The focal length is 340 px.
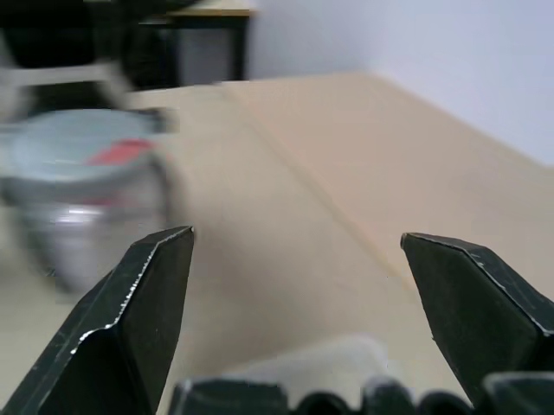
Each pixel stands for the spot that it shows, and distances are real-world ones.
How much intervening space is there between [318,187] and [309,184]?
11 mm

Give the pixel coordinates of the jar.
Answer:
(82, 203)

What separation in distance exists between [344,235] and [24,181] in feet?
1.03

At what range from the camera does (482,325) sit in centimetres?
6.8

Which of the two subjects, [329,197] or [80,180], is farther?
[329,197]

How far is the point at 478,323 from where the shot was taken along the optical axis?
6.9 centimetres

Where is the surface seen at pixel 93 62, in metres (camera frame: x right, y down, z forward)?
(-0.076, -0.062, 0.144)

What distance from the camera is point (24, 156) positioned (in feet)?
0.34

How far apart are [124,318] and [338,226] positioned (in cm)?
33.8

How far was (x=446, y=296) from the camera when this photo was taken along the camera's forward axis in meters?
0.08

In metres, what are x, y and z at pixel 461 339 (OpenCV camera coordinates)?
(0.041, 0.029, 0.074)

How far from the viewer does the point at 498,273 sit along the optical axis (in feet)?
0.22

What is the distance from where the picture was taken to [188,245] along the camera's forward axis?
9.5 cm

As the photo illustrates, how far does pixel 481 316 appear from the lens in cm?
6.8

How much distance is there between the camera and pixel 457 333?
7.6 centimetres

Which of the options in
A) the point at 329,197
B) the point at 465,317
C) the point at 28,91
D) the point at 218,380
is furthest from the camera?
the point at 329,197

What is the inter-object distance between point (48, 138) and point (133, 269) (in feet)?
0.23

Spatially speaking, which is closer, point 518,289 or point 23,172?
point 518,289
